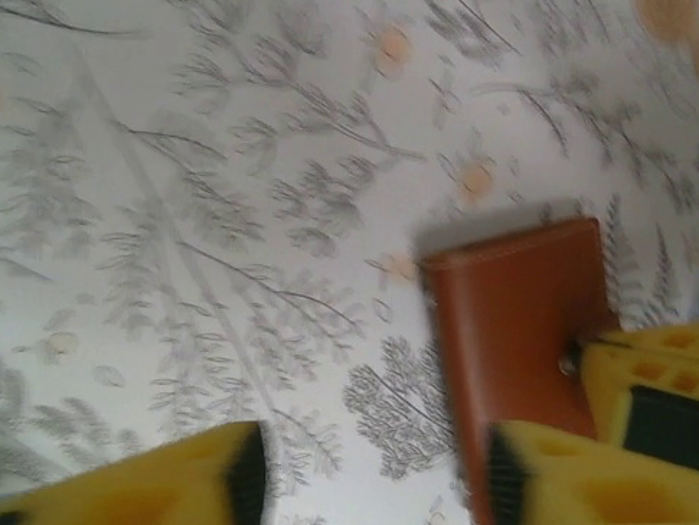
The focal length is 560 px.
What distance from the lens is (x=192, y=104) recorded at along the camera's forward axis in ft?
0.560

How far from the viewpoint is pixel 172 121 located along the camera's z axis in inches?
6.65

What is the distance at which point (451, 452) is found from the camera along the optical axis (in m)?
0.215

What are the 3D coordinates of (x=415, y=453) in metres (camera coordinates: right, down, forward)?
(0.024, 0.070, 0.209)

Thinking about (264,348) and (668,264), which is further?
(668,264)

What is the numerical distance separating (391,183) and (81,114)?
9.9cm

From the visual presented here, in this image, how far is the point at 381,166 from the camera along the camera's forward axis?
0.639 ft

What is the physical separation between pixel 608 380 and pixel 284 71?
0.142 metres

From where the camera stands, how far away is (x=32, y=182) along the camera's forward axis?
157mm

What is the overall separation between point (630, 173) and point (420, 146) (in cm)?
10.4

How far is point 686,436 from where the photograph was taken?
0.480 feet

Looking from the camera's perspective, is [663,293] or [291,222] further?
[663,293]

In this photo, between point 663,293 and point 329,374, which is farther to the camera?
point 663,293

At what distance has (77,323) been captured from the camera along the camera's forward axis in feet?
0.539

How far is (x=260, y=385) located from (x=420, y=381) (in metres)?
0.059

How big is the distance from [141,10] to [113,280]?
8.0 centimetres

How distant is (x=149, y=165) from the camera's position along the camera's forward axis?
6.60 inches

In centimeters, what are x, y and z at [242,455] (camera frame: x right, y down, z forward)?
(-1.5, 2.7, 8.0)

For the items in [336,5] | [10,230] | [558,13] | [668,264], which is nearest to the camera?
[10,230]

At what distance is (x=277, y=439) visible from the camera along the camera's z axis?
0.189 meters

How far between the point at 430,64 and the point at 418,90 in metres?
0.011

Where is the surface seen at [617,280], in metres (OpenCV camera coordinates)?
(0.116, 0.008, 0.239)

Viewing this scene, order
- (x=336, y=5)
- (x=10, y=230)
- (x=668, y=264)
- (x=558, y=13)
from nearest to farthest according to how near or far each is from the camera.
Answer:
1. (x=10, y=230)
2. (x=336, y=5)
3. (x=558, y=13)
4. (x=668, y=264)
